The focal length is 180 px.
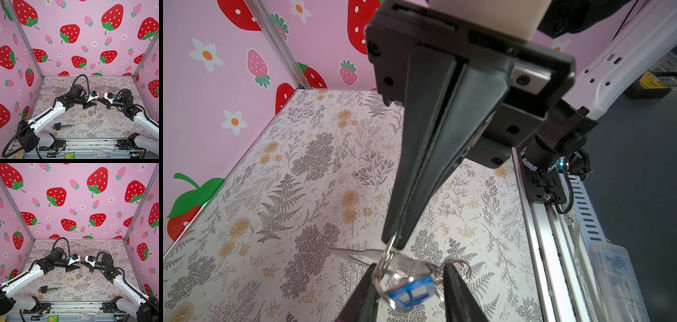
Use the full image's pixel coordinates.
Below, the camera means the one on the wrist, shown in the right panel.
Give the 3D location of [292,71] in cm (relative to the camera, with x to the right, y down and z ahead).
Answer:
(-43.9, -33.4, 66.3)

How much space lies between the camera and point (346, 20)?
52.6cm

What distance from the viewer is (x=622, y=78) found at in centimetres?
25.1

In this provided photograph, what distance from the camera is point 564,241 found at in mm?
329

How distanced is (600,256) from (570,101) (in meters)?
0.247

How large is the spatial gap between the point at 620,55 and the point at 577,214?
254 millimetres

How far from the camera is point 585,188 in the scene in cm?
38.0

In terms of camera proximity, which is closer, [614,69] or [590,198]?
[614,69]

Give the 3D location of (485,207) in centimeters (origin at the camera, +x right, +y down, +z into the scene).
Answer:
(15.2, 7.5, 37.6)

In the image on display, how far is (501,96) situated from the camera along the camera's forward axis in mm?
74

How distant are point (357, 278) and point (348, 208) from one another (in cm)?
13.1

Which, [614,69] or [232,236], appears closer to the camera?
[614,69]

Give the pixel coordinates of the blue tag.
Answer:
[410, 296]

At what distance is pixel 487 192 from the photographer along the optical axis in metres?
0.393

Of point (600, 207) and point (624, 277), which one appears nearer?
point (624, 277)

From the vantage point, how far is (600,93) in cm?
26.7

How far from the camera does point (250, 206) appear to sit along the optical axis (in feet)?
1.360

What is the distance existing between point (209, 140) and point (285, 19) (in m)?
0.394
